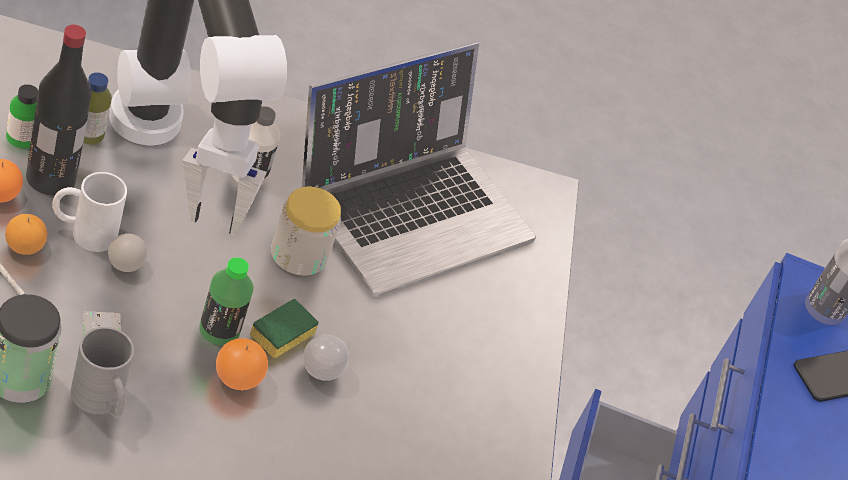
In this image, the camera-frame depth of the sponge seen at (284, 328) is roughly 2.65 m.
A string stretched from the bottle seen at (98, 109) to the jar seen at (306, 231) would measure 0.38 m.
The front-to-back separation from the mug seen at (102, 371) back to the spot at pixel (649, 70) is 1.97 m.
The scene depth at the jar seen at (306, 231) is 2.69 m.
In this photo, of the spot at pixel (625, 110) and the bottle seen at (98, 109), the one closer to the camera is the bottle seen at (98, 109).
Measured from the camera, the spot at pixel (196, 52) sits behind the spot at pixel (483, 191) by 1.04 m.
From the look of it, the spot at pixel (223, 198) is 2.83 m from the camera.
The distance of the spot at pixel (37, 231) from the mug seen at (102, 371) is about 0.30 m.
